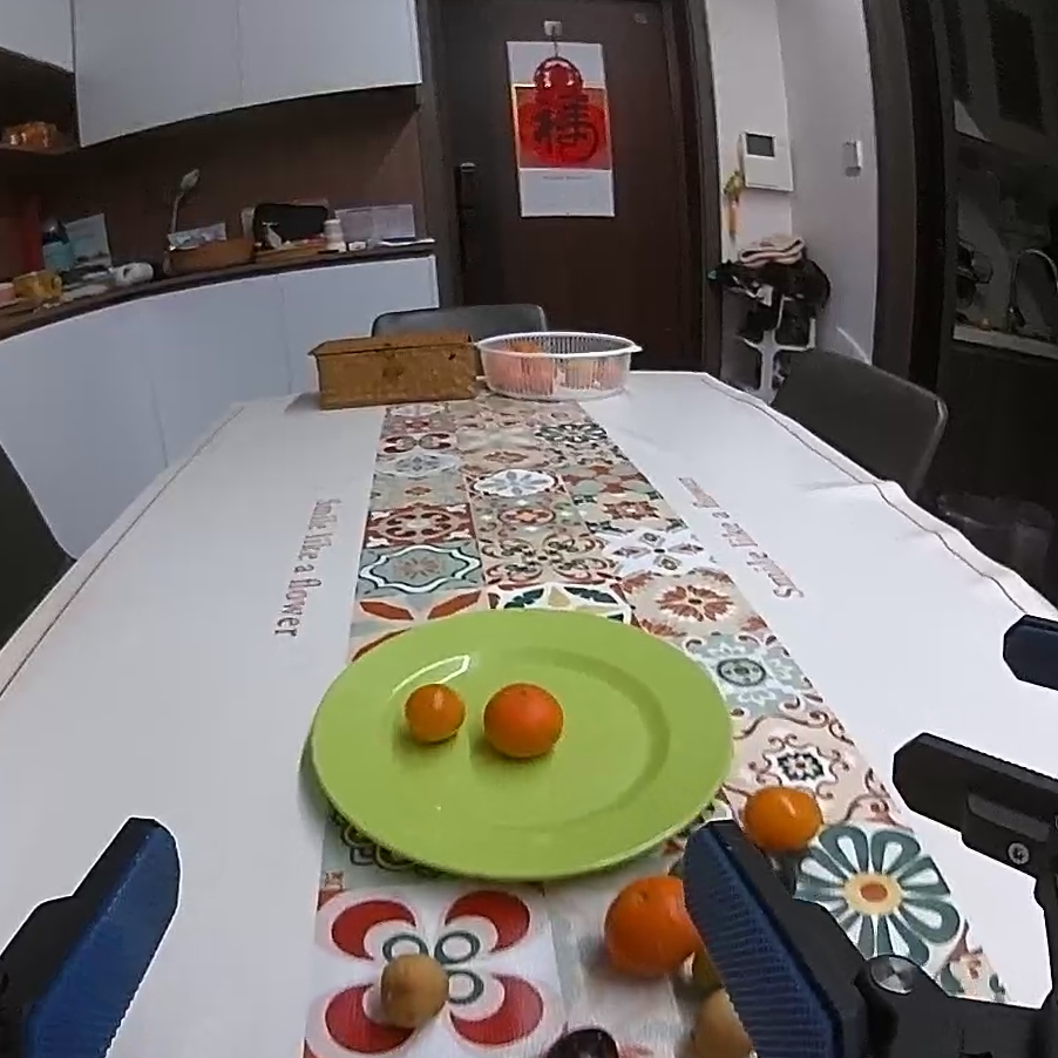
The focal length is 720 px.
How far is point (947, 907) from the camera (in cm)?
24.8
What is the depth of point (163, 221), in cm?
193.9
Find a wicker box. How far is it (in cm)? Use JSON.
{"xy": [402, 367], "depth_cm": 107.1}
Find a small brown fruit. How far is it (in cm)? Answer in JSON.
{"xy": [415, 982], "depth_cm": 23.7}
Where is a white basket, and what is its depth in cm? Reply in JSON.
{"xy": [540, 367], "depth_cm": 101.5}
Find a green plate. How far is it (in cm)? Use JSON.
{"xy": [644, 754], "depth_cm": 35.5}
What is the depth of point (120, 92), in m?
1.494
